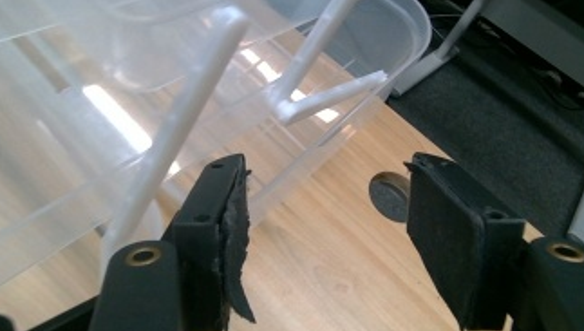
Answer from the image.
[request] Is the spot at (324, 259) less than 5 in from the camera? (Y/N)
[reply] N.
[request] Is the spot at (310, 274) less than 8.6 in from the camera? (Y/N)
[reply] N.
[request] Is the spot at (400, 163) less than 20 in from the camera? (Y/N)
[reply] Y.
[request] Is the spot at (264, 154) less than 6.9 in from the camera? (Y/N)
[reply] N.
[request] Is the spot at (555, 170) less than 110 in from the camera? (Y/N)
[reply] Y.
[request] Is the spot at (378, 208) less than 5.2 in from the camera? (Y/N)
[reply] N.
